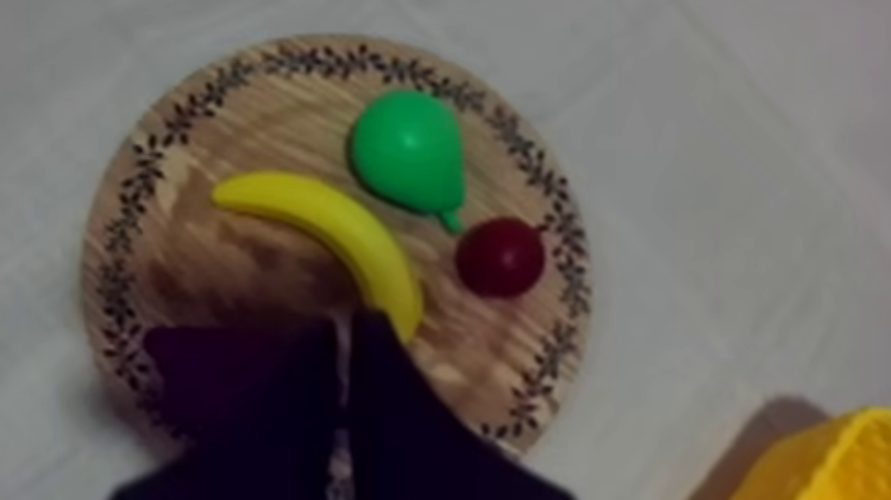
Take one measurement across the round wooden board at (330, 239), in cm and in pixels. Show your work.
Physical span ≈ 30.4 cm
Opposite edges: (87, 227), (585, 253)
Span in the image = √((585 − 87)² + (253 − 227)²) = 499 px
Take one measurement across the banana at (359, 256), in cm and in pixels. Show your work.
Physical span ≈ 12.2 cm
Opposite edges: (248, 174), (421, 302)
Span in the image = √((421 − 248)² + (302 − 174)²) = 215 px
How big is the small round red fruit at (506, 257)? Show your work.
Physical span ≈ 5.1 cm
Opposite edges: (456, 257), (543, 257)
Span in the image = 543 − 456 = 87 px
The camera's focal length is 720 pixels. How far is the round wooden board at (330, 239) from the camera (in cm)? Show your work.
Distance from the camera = focal length × physical span ÷ span in the image = 720 × 30.4 ÷ 499 = 43.9 cm
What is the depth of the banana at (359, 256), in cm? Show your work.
Distance from the camera = focal length × physical span ÷ span in the image = 720 × 12.2 ÷ 215 = 40.9 cm
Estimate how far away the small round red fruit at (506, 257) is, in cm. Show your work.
Distance from the camera = focal length × physical span ÷ span in the image = 720 × 5.1 ÷ 87 = 42.2 cm
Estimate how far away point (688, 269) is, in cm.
46.4
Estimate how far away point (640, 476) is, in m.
0.411
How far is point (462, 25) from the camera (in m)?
0.495
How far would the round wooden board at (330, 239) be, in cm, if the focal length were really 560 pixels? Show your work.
Distance from the camera = focal length × physical span ÷ span in the image = 560 × 30.4 ÷ 499 = 34.1 cm
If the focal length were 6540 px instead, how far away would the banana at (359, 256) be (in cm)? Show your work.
Distance from the camera = focal length × physical span ÷ span in the image = 6540 × 12.2 ÷ 215 = 371.1 cm
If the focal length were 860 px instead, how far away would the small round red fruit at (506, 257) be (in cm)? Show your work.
Distance from the camera = focal length × physical span ÷ span in the image = 860 × 5.1 ÷ 87 = 50.4 cm
